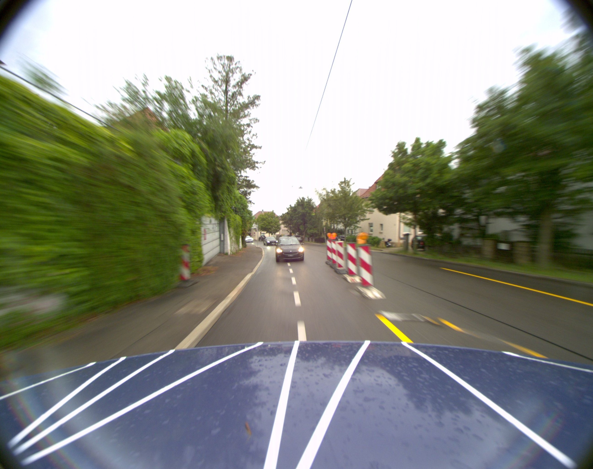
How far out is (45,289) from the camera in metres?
3.05

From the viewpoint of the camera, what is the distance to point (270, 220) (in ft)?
196

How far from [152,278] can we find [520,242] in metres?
18.8

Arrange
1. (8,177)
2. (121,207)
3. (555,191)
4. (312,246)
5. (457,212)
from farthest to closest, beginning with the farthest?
(312,246)
(457,212)
(555,191)
(121,207)
(8,177)

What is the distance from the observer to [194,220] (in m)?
7.14

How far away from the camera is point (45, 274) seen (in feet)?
10.4

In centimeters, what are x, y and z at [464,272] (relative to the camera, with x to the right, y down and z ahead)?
(668, 144, 835)

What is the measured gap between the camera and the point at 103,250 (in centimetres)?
374

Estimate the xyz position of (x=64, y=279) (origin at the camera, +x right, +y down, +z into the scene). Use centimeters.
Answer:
(-386, 70, 344)

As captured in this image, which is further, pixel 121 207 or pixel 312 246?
pixel 312 246

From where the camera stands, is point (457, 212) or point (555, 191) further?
point (457, 212)

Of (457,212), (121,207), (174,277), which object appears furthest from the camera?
(457,212)

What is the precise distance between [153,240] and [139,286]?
3.27ft

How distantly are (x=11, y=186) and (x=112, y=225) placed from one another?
1310mm

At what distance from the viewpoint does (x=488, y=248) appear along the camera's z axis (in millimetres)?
12627

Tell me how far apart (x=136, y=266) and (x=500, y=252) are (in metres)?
17.0

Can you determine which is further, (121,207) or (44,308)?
(121,207)

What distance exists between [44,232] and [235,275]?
5.67 m

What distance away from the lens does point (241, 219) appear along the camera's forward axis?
19.9 m

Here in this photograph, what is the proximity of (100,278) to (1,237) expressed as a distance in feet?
4.47

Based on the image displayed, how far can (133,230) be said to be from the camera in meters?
4.20

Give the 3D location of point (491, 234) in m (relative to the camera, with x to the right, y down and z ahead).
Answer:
(13.26, -0.14, 14.20)

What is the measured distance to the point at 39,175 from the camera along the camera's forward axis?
9.73 ft
